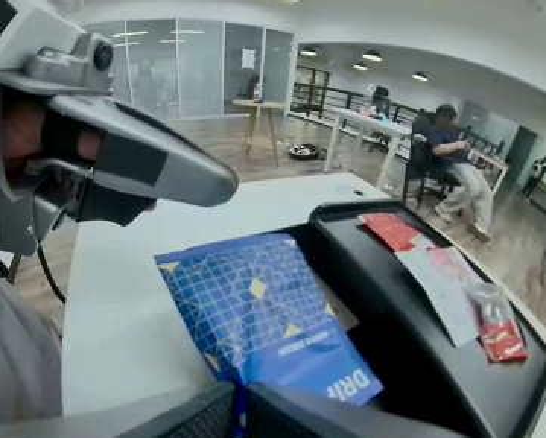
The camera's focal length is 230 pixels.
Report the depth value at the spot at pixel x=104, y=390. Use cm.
11.2 centimeters.
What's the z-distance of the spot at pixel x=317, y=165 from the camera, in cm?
305.1 centimeters.
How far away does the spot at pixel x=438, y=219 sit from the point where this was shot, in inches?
88.9 inches.
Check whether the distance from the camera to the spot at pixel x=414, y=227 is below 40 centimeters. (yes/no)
Yes.
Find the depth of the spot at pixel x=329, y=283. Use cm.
21.4 centimeters.
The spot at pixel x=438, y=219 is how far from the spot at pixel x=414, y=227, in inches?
101.8 inches.
